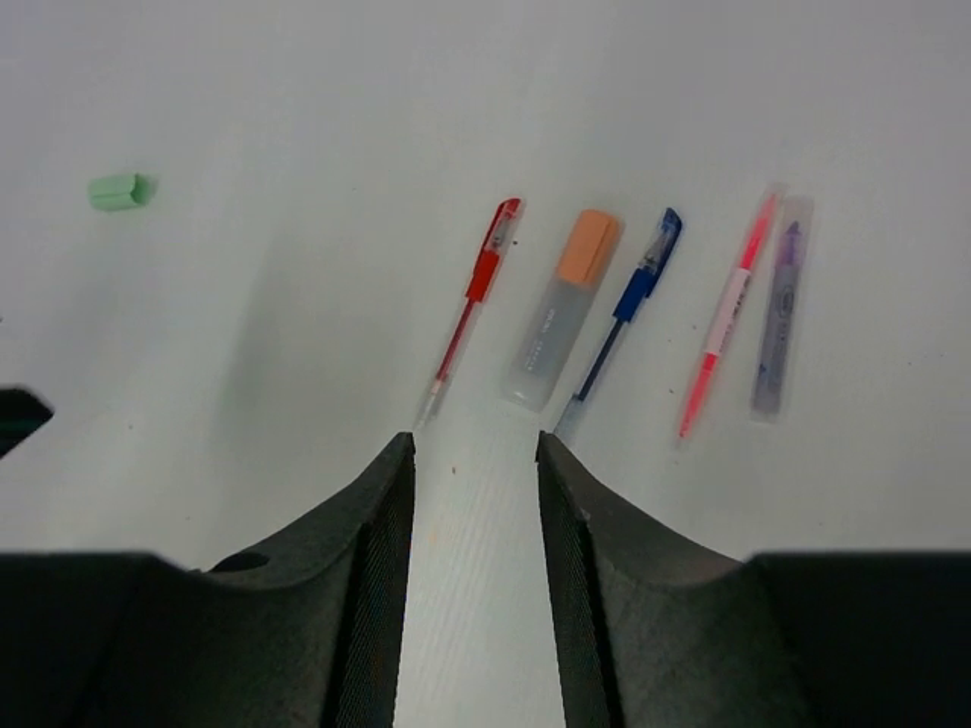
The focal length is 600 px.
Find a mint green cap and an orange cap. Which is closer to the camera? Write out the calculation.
Mint green cap: at (113, 193), depth: about 42.7 cm
Orange cap: at (587, 251), depth: about 32.2 cm
Depths: 32.2 < 42.7
Answer: orange cap
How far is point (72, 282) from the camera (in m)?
0.439
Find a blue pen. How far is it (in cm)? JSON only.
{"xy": [648, 272], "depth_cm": 32.1}
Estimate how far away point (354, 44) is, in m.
0.413
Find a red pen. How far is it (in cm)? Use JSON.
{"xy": [493, 249], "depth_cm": 35.1}
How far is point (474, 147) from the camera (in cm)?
37.1
